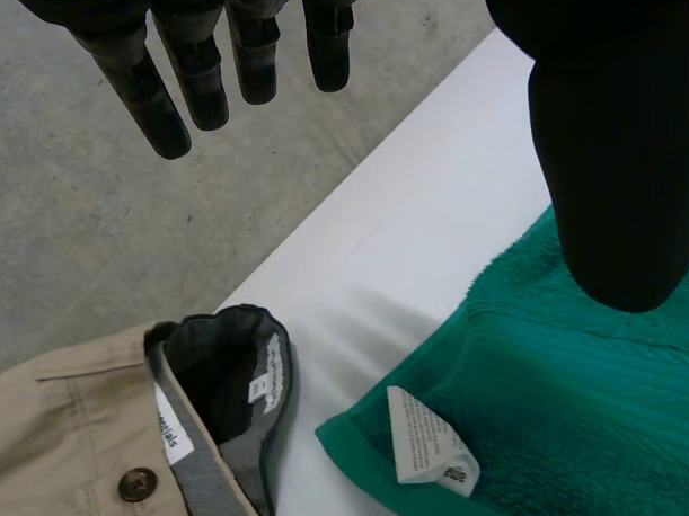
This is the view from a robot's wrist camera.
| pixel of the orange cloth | no orange cloth visible |
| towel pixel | x=567, y=412 |
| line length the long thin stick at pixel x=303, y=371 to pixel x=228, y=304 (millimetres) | not in frame |
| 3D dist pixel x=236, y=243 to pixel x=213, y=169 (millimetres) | 90 |
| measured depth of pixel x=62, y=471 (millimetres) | 218 |
